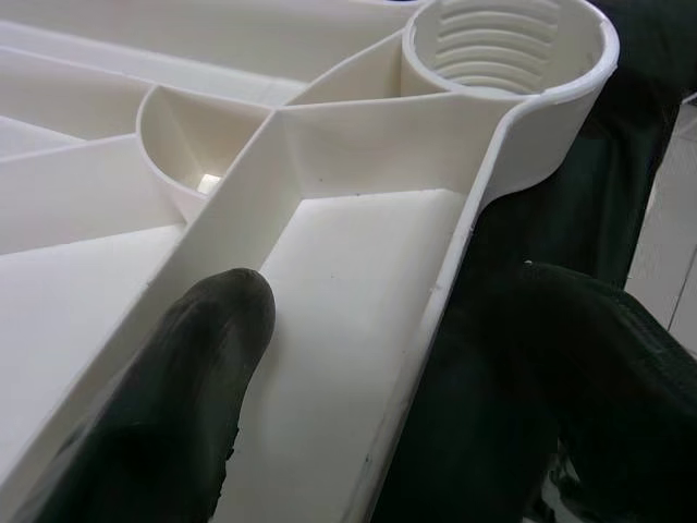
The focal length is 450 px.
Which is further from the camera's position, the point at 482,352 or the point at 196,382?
the point at 482,352

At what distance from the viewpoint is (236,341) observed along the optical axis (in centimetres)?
8.4

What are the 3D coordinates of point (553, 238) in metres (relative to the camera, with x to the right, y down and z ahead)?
(0.057, -0.007, 0.123)

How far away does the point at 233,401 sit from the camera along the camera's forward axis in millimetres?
85

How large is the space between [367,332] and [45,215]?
103 millimetres

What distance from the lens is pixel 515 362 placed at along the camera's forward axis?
0.10m

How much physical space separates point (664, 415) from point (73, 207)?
0.478 feet

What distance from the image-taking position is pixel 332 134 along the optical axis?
0.375ft

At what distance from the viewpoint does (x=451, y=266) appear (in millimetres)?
71

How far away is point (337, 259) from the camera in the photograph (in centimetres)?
11.7

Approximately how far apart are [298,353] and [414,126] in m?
0.06

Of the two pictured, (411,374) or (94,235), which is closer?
(411,374)

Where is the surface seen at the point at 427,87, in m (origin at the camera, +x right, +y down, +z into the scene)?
(0.020, -0.045, 0.113)

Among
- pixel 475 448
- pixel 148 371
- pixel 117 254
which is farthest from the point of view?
pixel 117 254

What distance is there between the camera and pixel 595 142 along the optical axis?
0.14m

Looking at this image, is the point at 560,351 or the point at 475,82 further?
the point at 475,82

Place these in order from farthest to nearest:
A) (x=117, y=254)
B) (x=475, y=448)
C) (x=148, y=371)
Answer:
1. (x=117, y=254)
2. (x=475, y=448)
3. (x=148, y=371)

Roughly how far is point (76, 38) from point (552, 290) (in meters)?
0.21

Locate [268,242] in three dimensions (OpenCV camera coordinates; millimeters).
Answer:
(-23, -5, 120)

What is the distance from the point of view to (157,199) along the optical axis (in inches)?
5.00

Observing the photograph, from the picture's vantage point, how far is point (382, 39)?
0.14 metres
